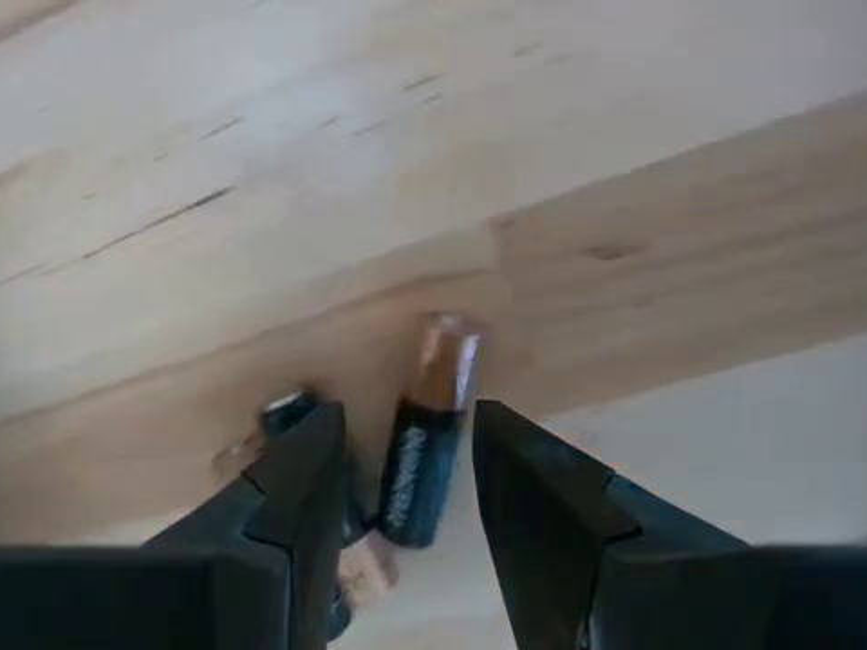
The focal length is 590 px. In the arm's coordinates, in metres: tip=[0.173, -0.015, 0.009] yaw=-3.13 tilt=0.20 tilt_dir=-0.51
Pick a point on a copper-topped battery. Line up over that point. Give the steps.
Copper-topped battery: pixel (452, 334)
Spot straight below the gripper: (409, 414)
Error right in the picture: about 0.007 m
Error up in the picture: about 0.015 m
Picture right, in the arm's axes = (cos(yaw), sin(yaw)) = (cos(-3.13), sin(-3.13)) = (-1.000, -0.012)
Picture up, in the arm's axes = (-sin(yaw), cos(yaw)) = (0.012, -1.000)
Move = error right * picture right + error up * picture up = 0.007 * (-1.000, -0.012) + 0.015 * (0.012, -1.000) = (-0.007, -0.015) m
Goal = tip + move = (0.173, -0.015) + (-0.007, -0.015) = (0.166, -0.030) m
Length of the move = sqrt((-0.007)^2 + (-0.015)^2) = 0.017 m
Lined up already (within 0.02 m)? 0.017 < 0.02, so yes
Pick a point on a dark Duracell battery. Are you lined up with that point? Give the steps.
Dark Duracell battery: pixel (432, 407)
Spot straight below the gripper: (409, 414)
Error right in the picture: about 0.004 m
Error up in the picture: about 0.002 m
Picture right, in the arm's axes = (cos(yaw), sin(yaw)) = (cos(-3.13), sin(-3.13)) = (-1.000, -0.012)
Picture up, in the arm's axes = (-sin(yaw), cos(yaw)) = (0.012, -1.000)
Move = error right * picture right + error up * picture up = 0.004 * (-1.000, -0.012) + 0.002 * (0.012, -1.000) = (-0.004, -0.002) m
Goal = tip + move = (0.173, -0.015) + (-0.004, -0.002) = (0.169, -0.017) m
Length of the move = sqrt((-0.004)^2 + (-0.002)^2) = 0.004 m
Lined up (within 0.02 m)? 0.004 < 0.02, so yes
